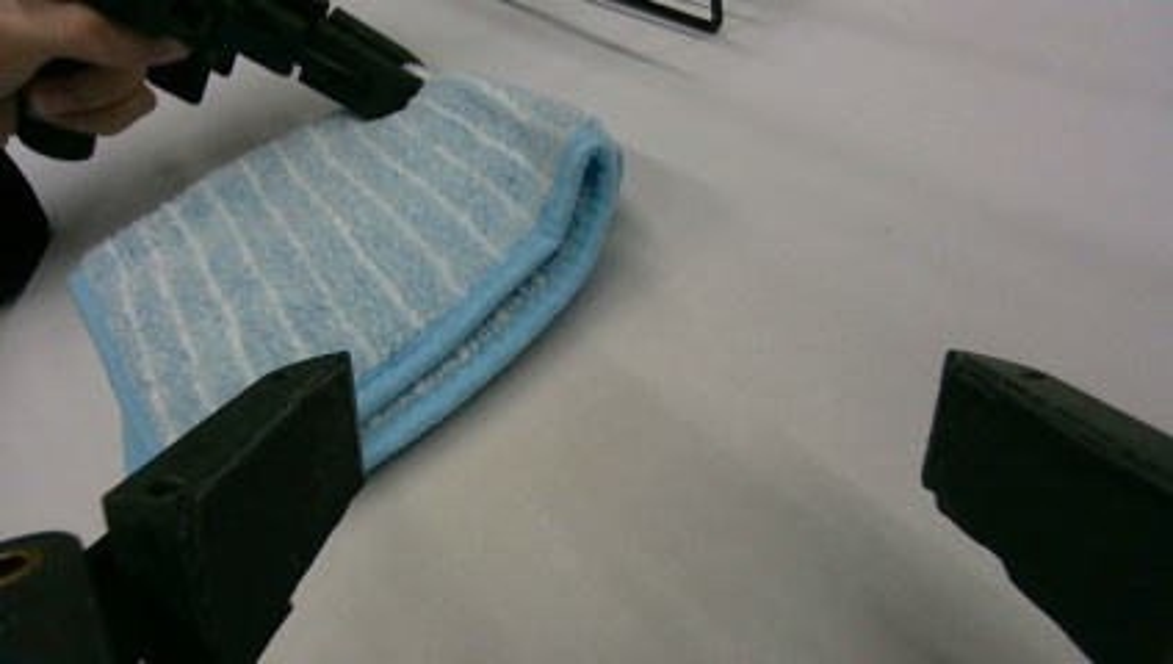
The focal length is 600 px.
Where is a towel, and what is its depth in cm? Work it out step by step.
Location: (388, 242)
Opposite edges: (119, 406), (618, 156)
Size in pixels = √((618 − 119)² + (406 − 156)²) = 558 px
Real size ≈ 15.3 cm
Distance from the camera = focal length × real size ÷ size in pixels = 600 × 15.3 ÷ 558 = 16.5 cm
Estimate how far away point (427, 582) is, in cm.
13.7
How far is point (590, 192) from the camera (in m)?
0.16
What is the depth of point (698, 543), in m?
0.13
